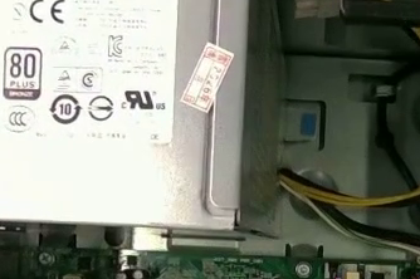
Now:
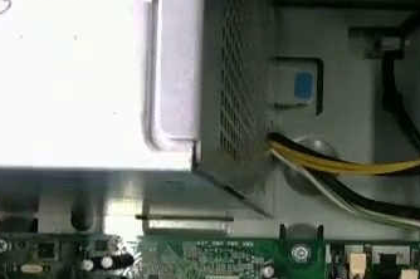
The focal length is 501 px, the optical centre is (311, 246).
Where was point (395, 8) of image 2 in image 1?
[389, 58]
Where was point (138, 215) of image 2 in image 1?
[164, 234]
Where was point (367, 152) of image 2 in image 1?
[363, 181]
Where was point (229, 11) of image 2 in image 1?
[256, 100]
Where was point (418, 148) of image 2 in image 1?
[406, 181]
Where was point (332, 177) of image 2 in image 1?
[332, 206]
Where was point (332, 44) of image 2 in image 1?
[334, 89]
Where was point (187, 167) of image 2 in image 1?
[230, 228]
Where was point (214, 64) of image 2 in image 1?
[247, 148]
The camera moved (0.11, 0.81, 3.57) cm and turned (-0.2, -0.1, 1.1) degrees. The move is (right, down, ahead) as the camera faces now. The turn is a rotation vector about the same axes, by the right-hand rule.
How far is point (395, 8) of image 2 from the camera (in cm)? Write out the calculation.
Same point in image 1: (389, 58)
Lens distortion: small
Without the rotation = (389, 58) rotated by (0.2, 0.1, -1.1) degrees = (386, 54)
Disparity in y = 54 - 8 = 46 px
Pixels from centre = 54 - 246 = -192 px
Depth = (focal length * move down - pixels from centre * move ahead) / disparity = (501 * 0.81 - (-192) * 3.57) / 46 = (405.81 - (-685.44)) / 46 = 1091.25 / 46 = 23.7 cm
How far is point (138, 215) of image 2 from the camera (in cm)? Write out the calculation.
Same point in image 1: (164, 234)
Lens distortion: small
Without the rotation = (164, 234) rotated by (0.2, 0.1, -1.1) degrees = (165, 235)
Disparity in x = 165 - 138 = 27 px
Pixels from centre = 165 - 311 = -146 px
Depth = (focal length * move right - pixels from centre * move ahead) / disparity = (501 * 0.11 - (-146) * 3.57) / 27 = (55.11 - (-521.22)) / 27 = 576.33 / 27 = 21.3 cm
